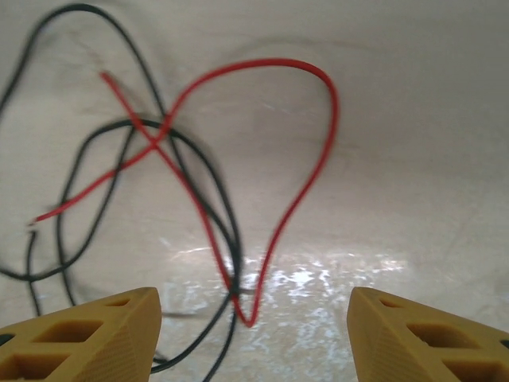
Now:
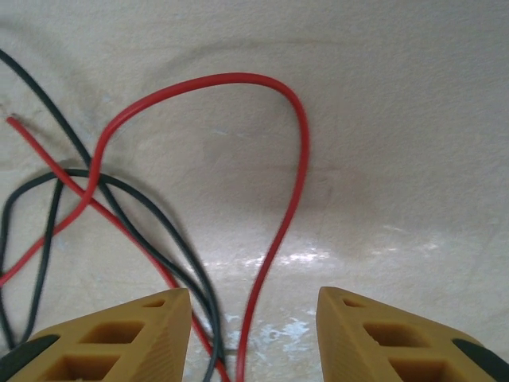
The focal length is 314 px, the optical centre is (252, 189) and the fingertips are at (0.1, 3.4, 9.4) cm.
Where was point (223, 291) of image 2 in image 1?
[247, 237]
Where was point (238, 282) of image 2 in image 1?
[261, 231]
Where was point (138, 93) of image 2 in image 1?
[209, 67]
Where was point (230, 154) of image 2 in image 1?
[272, 125]
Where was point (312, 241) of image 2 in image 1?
[326, 203]
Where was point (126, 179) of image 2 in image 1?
[186, 134]
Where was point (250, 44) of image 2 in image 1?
[303, 41]
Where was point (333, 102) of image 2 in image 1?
[361, 94]
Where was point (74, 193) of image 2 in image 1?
[142, 140]
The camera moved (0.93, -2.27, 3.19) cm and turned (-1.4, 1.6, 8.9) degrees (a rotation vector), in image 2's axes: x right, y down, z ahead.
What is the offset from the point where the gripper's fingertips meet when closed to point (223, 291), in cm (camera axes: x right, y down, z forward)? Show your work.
Same point in image 1: (247, 237)
Lens distortion: small
Without the rotation = (247, 237) rotated by (1.4, -1.6, -8.9) degrees = (245, 230)
Parallax in y = 230 - 291 = -61 px
Pixels from centre = 230 - 189 = 41 px
Depth = (focal length · move down - pixels from centre · move ahead) / parallax = (314 · (-2.27) - 41 · 3.19) / (-61) = (-712.78 - 130.79) / (-61) = -843.57 / (-61) = 13.8 cm
Right of the camera = (x - centre x) · depth / focal length = (223 - 252) · 13.8 / 314 = -1.3 cm
Down from the camera = (y - centre y) · depth / focal length = (291 - 189) · 13.8 / 314 = 4.5 cm
Offset = (right, down, depth) - fingertips = (-1.3, 4.5, 13.8) - (0.1, 3.4, 9.4) = (-1.4, 1.1, 4.4) cm
Between the fingers? no
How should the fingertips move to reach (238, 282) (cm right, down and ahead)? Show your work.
Same point in image 1: (261, 231)
Lens distortion: small
Without the rotation = (261, 231) rotated by (1.4, -1.6, -8.9) degrees = (258, 222)
Parallax in y = 222 - 282 = -60 px
Pixels from centre = 222 - 189 = 33 px
Depth = (focal length · move down - pixels from centre · move ahead) / parallax = (314 · (-2.27) - 33 · 3.19) / (-60) = (-712.78 - 105.27) / (-60) = -818.05 / (-60) = 13.6 cm
Right of the camera = (x - centre x) · depth / focal length = (238 - 252) · 13.6 / 314 = -0.6 cm
Down from the camera = (y - centre y) · depth / focal length = (282 - 189) · 13.6 / 314 = 4.0 cm
Offset = (right, down, depth) - fingertips = (-0.6, 4.0, 13.6) - (0.1, 3.4, 9.4) = (-0.7, 0.6, 4.2) cm
Between the fingers? no
